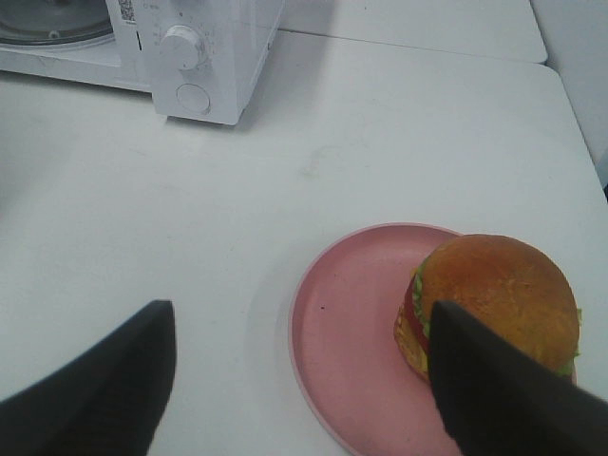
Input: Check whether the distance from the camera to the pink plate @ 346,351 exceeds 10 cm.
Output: yes
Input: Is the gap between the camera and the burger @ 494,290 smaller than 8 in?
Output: no
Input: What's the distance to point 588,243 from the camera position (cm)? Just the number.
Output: 46.3
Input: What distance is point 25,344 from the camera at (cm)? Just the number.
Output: 36.4
